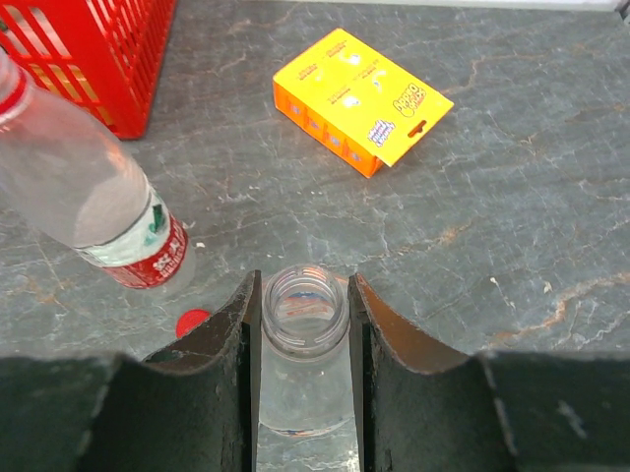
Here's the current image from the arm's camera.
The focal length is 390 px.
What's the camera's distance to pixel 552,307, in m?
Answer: 0.333
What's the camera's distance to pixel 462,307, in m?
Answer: 0.332
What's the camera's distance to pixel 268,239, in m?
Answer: 0.355
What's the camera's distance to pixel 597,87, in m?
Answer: 0.445
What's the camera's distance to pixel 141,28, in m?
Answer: 0.368
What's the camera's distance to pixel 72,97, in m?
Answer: 0.333
